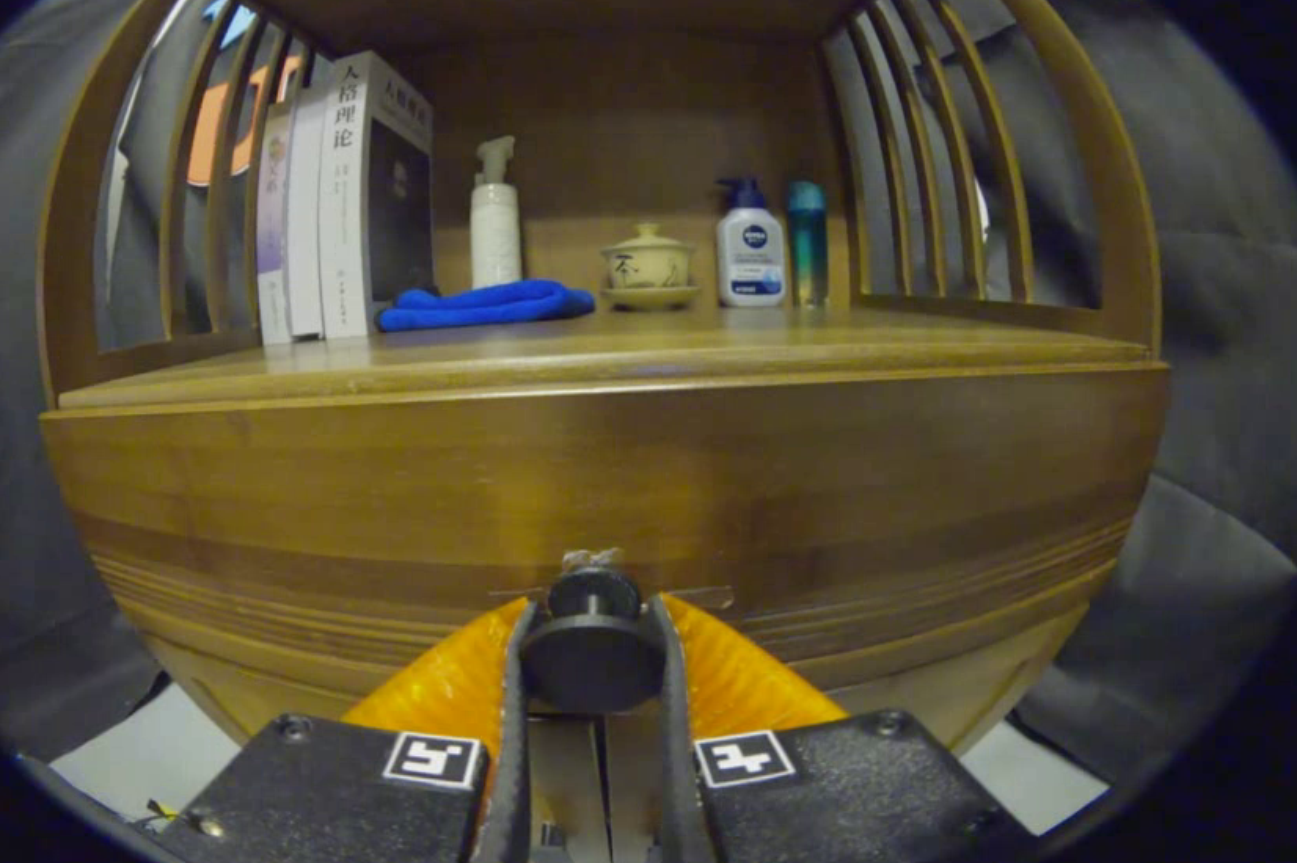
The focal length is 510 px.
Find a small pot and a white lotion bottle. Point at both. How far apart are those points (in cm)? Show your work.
Small pot: pixel (653, 258), depth ~ 39.1 cm
White lotion bottle: pixel (493, 203), depth ~ 40.5 cm
Offset in the image plane ~ 15.3 cm
Depth offset = 40.5 - 39.1 = 1.4 cm
Straight-line distance = sqrt(offset in the image plane**2 + depth offset**2) = sqrt(15.3**2 + 1.4**2) = 15.4 cm
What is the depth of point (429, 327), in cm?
33.2
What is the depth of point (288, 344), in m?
0.305
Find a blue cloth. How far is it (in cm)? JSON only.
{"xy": [528, 300], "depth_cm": 33.6}
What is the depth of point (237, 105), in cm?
24.1
